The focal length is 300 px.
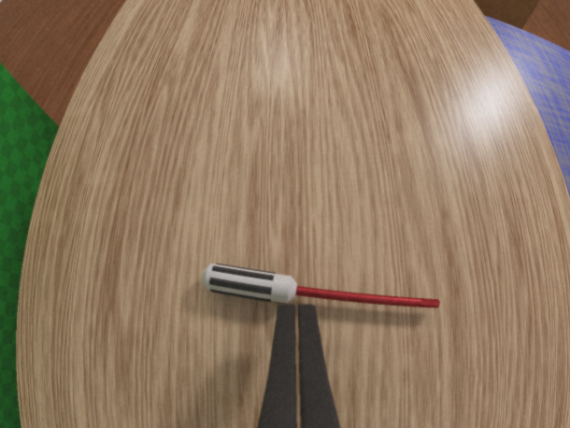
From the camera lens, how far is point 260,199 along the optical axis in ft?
0.49

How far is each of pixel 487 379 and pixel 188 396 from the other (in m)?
0.15

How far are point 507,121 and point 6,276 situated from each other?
0.70m

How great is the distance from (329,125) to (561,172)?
175 mm

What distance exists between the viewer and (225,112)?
169mm

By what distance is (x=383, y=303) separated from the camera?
0.408ft

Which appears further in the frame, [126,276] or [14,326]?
[14,326]

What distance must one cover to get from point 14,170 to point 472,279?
633mm

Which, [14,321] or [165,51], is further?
[14,321]

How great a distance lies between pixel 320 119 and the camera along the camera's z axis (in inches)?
6.54

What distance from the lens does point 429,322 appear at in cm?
12.8

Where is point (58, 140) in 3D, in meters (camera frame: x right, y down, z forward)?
(-0.160, -0.051, 0.169)

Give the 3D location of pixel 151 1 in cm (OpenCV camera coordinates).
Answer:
(-12.9, -20.1, 22.1)

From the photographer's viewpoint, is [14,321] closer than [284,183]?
No

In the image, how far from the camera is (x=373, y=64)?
0.597 ft

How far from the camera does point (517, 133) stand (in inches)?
6.44

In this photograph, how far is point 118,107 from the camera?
6.88 inches
